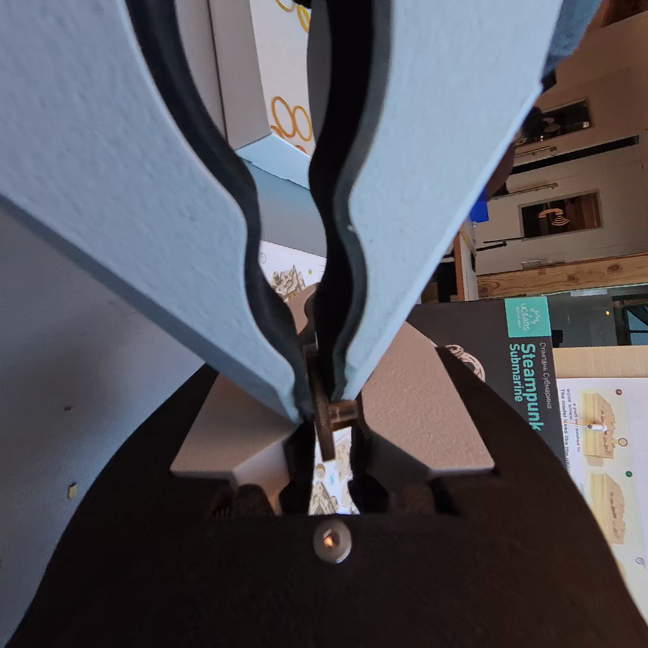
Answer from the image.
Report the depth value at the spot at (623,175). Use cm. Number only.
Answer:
355.1
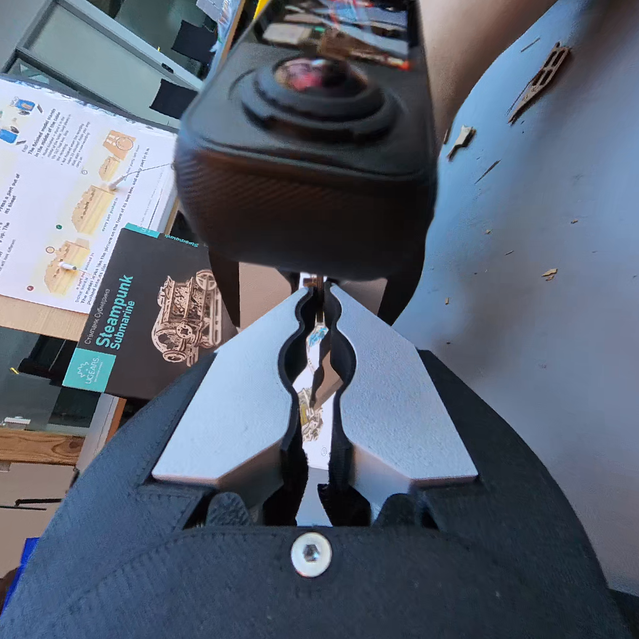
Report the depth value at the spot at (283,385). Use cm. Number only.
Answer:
8.5
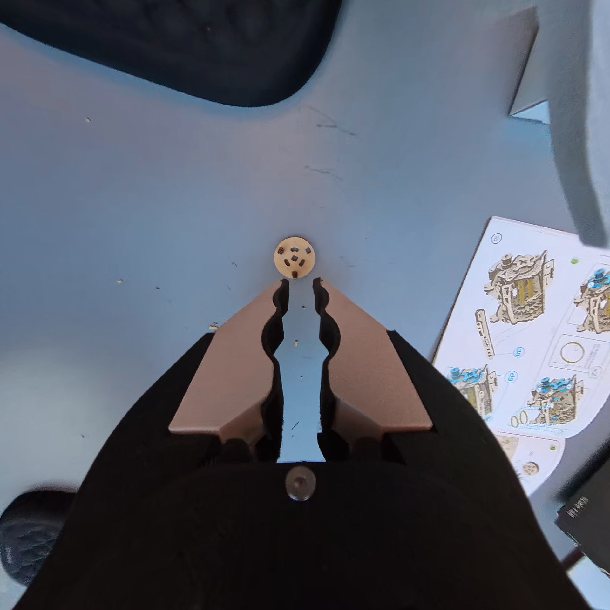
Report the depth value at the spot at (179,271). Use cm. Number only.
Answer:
16.5
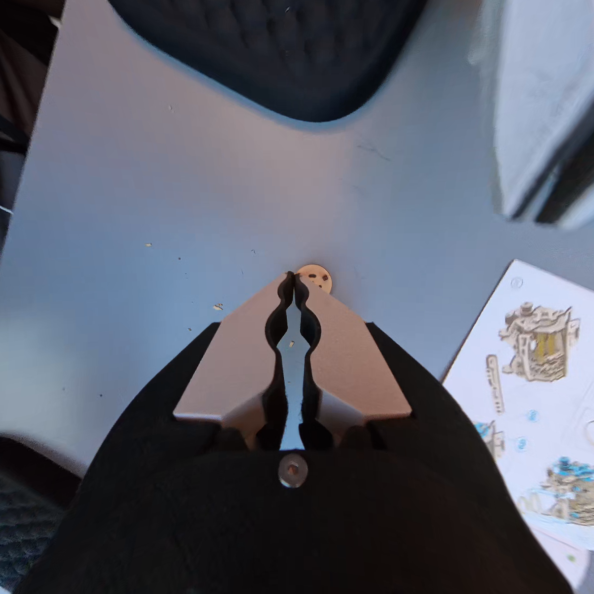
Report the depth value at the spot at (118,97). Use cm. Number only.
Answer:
16.3
